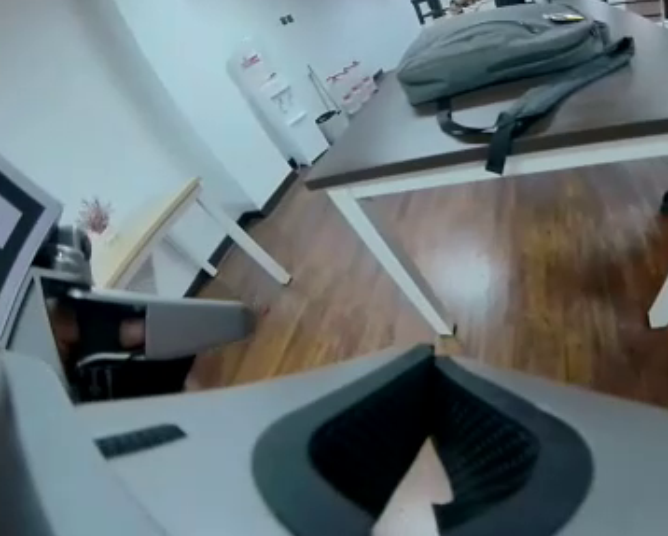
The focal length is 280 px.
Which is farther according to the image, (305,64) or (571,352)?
(305,64)

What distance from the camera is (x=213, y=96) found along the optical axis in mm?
2096

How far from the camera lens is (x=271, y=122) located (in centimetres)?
248.5

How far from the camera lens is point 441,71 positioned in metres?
0.40

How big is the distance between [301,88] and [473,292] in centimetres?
280.7

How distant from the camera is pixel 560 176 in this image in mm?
968

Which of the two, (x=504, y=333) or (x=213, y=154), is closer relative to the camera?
(x=504, y=333)

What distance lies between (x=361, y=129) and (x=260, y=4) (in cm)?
305.8

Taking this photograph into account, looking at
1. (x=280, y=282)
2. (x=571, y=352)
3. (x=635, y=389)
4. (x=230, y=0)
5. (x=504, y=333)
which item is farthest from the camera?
(x=230, y=0)

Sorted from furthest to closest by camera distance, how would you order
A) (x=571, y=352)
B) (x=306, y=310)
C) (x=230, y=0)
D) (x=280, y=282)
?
(x=230, y=0) > (x=280, y=282) > (x=306, y=310) > (x=571, y=352)

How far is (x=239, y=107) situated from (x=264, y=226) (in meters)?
1.05

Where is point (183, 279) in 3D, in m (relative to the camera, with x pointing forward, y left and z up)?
(2.199, 1.134, -0.113)

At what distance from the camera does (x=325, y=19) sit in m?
2.83

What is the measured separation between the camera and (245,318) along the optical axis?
201 mm

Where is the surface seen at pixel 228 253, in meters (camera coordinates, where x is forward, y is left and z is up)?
(2.437, 0.873, 0.103)

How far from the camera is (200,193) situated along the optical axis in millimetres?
1290

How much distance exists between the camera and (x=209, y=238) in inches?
92.79

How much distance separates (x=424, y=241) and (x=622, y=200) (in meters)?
0.91

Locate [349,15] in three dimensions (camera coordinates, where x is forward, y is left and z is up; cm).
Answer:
(307.4, 5.0, 349.1)

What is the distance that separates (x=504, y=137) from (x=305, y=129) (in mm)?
2591

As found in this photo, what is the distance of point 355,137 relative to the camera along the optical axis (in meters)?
0.54

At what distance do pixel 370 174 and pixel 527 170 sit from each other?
24.4 cm

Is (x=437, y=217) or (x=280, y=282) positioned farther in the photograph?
(x=280, y=282)
